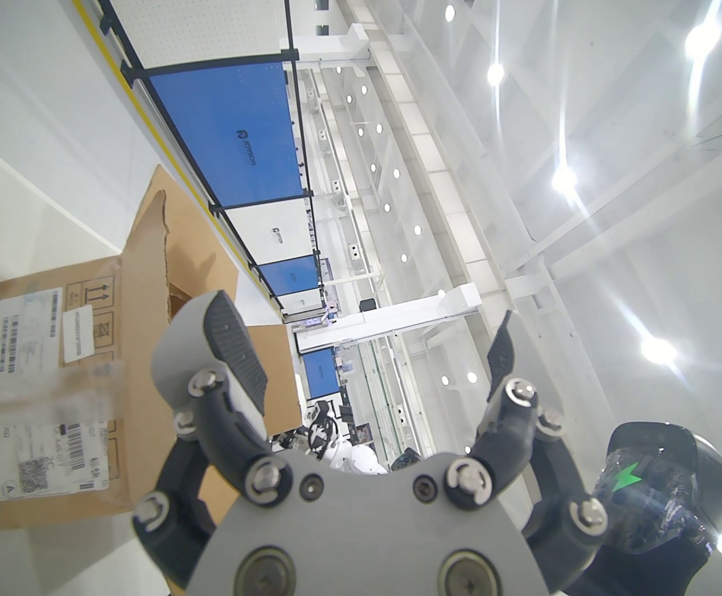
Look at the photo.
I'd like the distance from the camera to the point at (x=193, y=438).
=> 0.08 meters
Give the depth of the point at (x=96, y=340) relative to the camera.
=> 0.23 meters
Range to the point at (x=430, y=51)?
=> 5.66 meters
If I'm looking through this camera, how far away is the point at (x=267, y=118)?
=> 2.16 meters
